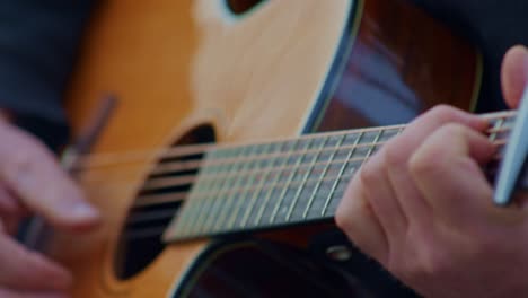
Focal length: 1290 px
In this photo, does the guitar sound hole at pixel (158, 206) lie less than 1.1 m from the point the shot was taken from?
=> yes
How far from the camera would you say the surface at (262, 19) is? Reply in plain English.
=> From the viewpoint of this photo, the surface at (262, 19) is 0.688 m away.
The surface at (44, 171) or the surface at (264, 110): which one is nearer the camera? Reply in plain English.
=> The surface at (44, 171) and the surface at (264, 110) differ in depth, and the closer of them is the surface at (264, 110).
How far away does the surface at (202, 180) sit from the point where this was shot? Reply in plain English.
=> The estimated depth of the surface at (202, 180) from the camera is 0.679 m.
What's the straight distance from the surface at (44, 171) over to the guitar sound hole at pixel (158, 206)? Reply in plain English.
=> The actual distance between the surface at (44, 171) and the guitar sound hole at pixel (158, 206) is close to 0.081 m.
